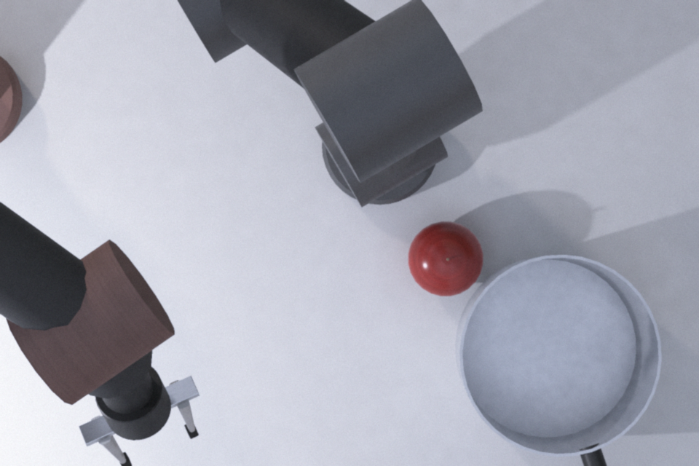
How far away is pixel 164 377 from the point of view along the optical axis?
1756 mm

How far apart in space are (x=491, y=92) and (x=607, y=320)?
0.271 metres

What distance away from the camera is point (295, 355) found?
1.756 meters

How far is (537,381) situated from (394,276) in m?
0.187

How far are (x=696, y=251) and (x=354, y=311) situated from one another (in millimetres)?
367

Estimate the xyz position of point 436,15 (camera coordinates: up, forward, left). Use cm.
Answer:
(23.0, 175.7, -9.2)

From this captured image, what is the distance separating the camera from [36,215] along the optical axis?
1.756 metres

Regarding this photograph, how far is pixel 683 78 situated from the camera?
175.7 centimetres

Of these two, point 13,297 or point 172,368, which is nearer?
point 13,297

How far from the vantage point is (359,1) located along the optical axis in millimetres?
1757

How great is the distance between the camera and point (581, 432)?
1.738 metres

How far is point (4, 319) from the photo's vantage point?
1756 mm

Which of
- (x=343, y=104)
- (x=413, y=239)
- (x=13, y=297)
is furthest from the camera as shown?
(x=413, y=239)

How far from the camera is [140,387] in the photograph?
134.6cm

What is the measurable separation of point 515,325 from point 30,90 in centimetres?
57.1

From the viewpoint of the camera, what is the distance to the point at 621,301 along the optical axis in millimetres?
1752

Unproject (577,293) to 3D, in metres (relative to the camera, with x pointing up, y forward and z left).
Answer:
(-0.064, 1.752, -0.241)

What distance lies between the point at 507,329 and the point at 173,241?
1.199 feet

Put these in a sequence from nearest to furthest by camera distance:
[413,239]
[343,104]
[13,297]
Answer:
[343,104], [13,297], [413,239]

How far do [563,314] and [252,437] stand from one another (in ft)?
1.163

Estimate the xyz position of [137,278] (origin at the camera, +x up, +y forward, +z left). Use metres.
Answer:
(-0.035, 1.272, 0.162)

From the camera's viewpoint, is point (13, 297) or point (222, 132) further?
point (222, 132)

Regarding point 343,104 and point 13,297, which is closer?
point 343,104
